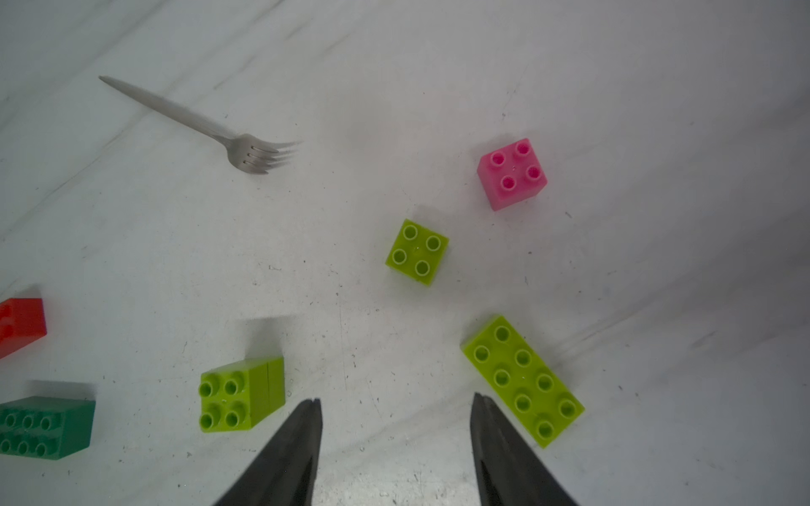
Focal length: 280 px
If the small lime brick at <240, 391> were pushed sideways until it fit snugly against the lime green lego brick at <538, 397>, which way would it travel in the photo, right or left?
right
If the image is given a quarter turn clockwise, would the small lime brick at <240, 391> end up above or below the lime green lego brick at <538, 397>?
above
